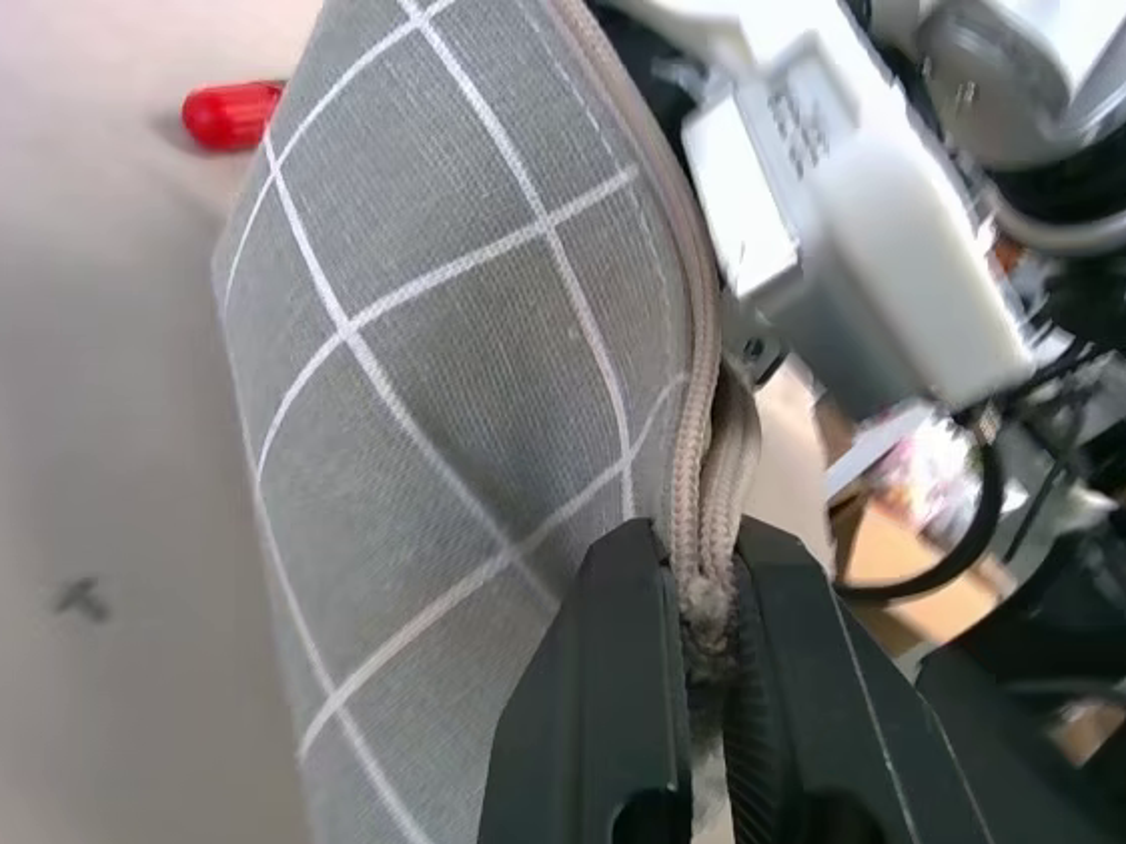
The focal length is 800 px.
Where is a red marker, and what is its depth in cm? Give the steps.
Position in the image: (231, 117)
Edges: (233, 85), (233, 149)
Size in pixels = 149 − 85 = 64 px
True size ≈ 1.9 cm
Depth = focal length × true size ÷ size in pixels = 800 × 1.9 ÷ 64 = 23.8 cm
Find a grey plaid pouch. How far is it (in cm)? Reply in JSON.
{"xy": [453, 399], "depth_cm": 10.9}
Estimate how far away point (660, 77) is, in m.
0.107
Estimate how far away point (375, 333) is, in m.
0.114
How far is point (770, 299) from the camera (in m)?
0.097
